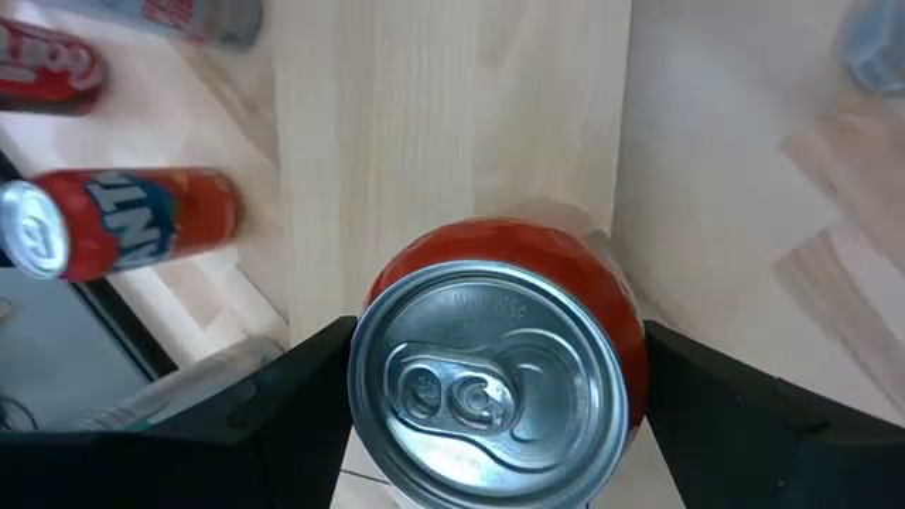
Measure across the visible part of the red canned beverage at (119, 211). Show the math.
Physical span ≈ 6.0 cm
Edges: (119, 171), (120, 271)
Span in pixels = √((120 - 119)² + (271 - 171)²) = 100 px
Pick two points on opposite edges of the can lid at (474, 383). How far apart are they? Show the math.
Physical span ≈ 5.2 cm
Edges: (349, 383), (624, 383)
Span in pixels = 624 - 349 = 275 px
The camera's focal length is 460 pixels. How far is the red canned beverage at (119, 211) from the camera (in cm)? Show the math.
Distance from the camera = focal length × physical span / span in pixels = 460 × 6.0 / 100 = 27.6 cm
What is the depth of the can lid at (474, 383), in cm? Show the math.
Distance from the camera = focal length × physical span / span in pixels = 460 × 5.2 / 275 = 8.7 cm
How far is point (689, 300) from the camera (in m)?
0.260
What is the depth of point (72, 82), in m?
0.342
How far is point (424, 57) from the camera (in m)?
0.236
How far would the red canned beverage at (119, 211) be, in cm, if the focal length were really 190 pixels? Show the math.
Distance from the camera = focal length × physical span / span in pixels = 190 × 6.0 / 100 = 11.4 cm
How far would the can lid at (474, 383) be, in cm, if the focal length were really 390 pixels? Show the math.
Distance from the camera = focal length × physical span / span in pixels = 390 × 5.2 / 275 = 7.4 cm
